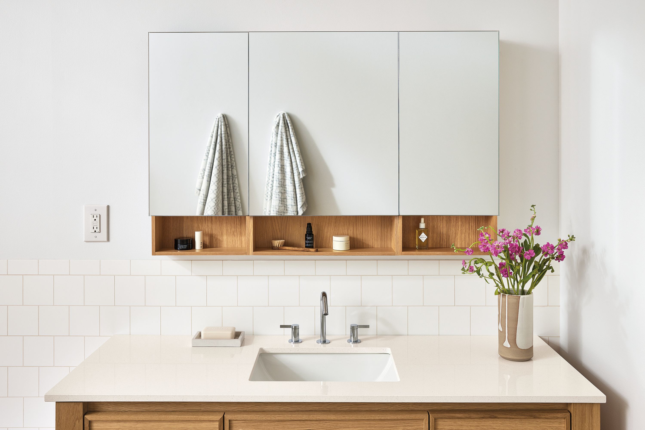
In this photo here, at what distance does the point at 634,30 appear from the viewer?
1365 mm

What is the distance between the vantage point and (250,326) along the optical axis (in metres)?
1.93

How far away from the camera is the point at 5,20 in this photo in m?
1.87

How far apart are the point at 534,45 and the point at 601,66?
38 cm

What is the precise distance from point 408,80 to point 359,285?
2.93 feet

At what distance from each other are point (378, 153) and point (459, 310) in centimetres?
80

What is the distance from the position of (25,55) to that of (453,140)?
6.13 ft

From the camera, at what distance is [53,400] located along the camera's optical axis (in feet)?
4.42

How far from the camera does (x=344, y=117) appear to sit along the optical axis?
1722 mm

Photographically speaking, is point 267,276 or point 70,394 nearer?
point 70,394

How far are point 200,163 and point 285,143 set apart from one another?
355 mm

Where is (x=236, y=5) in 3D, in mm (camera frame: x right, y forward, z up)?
(-372, 1858, 903)

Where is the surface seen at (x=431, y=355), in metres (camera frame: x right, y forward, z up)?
(0.42, 1.68, -0.55)

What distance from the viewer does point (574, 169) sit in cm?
174

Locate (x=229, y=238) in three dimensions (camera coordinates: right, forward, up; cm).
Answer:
(-42, 192, -11)

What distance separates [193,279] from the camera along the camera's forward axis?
1926 mm

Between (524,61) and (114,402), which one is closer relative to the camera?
(114,402)

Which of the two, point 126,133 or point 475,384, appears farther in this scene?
point 126,133

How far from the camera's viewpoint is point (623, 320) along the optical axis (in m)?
1.44

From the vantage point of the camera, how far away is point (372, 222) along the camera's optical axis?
6.28 feet

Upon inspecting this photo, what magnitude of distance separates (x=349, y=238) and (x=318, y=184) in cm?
28
